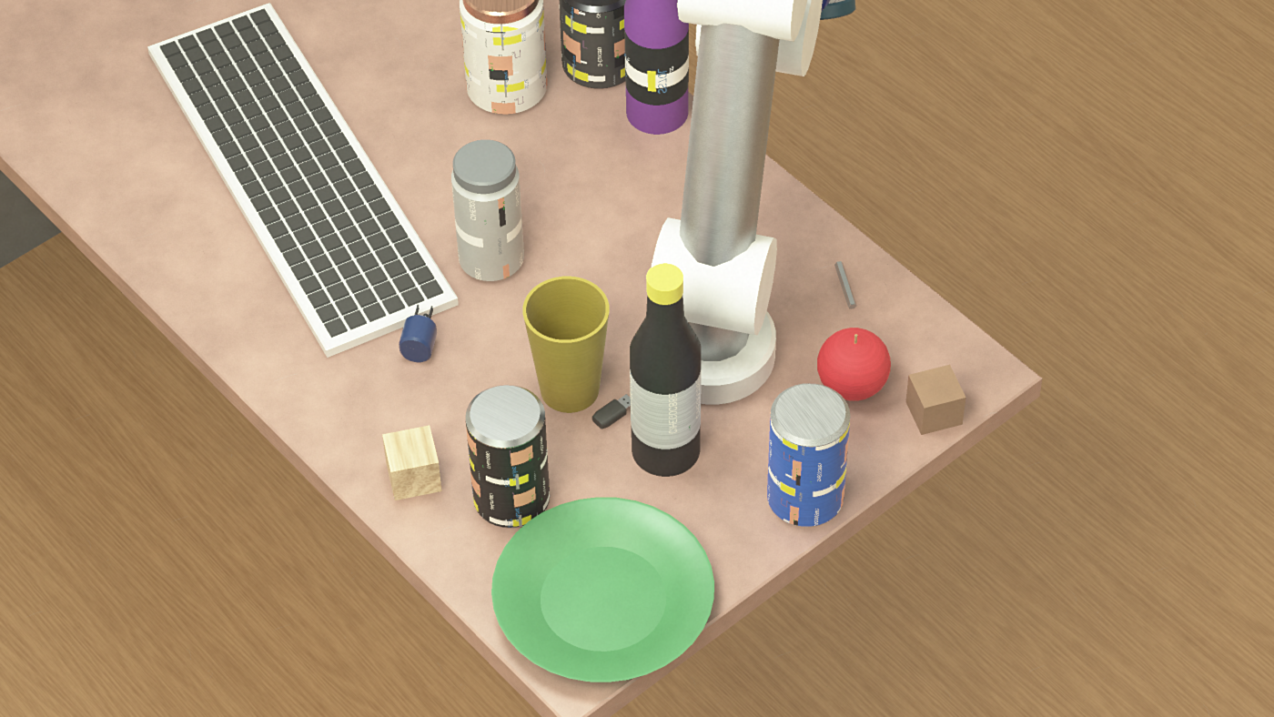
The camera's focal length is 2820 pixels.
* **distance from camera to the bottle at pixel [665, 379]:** 2.33 meters.
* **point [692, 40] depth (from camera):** 3.82 meters.
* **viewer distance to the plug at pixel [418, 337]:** 2.50 meters.
